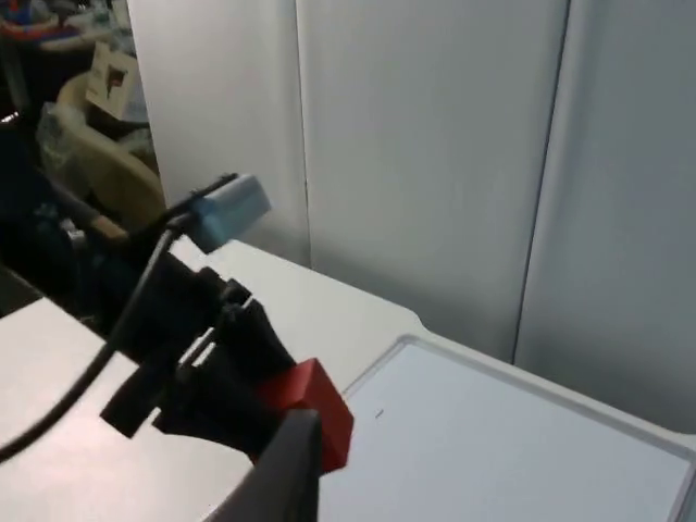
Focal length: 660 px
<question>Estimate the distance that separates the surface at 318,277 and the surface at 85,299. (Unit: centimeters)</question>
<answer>71.0 centimeters</answer>
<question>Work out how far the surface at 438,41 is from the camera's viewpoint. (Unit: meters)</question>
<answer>0.798 meters</answer>
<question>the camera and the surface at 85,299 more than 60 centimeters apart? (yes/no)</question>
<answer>No</answer>
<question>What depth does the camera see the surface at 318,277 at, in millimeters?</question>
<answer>1052 millimeters</answer>
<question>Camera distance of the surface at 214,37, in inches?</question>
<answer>41.1 inches</answer>
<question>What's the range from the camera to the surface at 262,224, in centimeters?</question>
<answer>118.5 centimeters</answer>
